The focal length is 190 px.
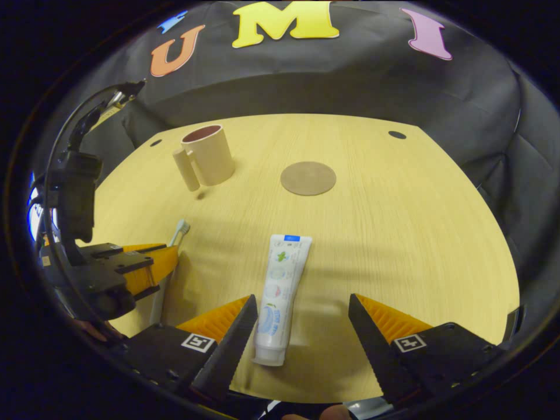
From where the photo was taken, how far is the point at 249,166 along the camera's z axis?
34.5cm

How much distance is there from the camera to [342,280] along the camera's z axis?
0.591 feet

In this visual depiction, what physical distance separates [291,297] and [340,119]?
0.563 metres

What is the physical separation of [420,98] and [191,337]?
77.8cm

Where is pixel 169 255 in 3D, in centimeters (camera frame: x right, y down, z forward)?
(-13.3, 5.9, 18.7)

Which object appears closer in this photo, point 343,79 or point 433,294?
point 433,294

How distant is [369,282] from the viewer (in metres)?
0.173

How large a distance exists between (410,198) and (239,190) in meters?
0.283

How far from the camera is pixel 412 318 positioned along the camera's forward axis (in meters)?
0.077

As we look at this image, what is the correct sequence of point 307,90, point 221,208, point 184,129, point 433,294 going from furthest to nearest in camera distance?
1. point 184,129
2. point 307,90
3. point 221,208
4. point 433,294

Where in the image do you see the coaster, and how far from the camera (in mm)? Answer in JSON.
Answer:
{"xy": [308, 178], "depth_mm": 301}

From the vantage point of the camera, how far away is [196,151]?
0.262m

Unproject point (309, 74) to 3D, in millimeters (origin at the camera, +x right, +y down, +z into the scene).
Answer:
(70, -489, 437)

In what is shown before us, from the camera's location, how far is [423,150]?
0.359 metres

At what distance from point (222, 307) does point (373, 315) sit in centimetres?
11.0

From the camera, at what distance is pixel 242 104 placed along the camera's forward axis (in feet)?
1.863

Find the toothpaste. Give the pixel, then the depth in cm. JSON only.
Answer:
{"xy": [280, 291], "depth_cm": 16.4}

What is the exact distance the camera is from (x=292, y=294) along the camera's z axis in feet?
0.545

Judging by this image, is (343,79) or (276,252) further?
(343,79)
